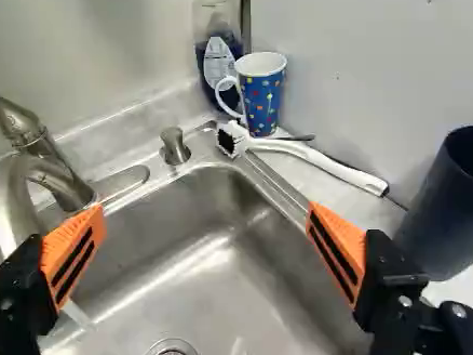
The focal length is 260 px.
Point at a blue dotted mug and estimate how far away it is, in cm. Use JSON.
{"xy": [264, 97], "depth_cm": 45.0}
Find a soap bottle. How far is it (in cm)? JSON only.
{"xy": [217, 60], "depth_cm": 47.8}
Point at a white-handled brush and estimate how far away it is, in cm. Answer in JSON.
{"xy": [322, 166], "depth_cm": 43.0}
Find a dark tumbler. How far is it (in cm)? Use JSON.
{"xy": [469, 206], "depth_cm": 21.1}
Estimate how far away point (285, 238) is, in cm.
41.9
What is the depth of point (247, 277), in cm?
52.3
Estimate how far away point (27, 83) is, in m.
0.411
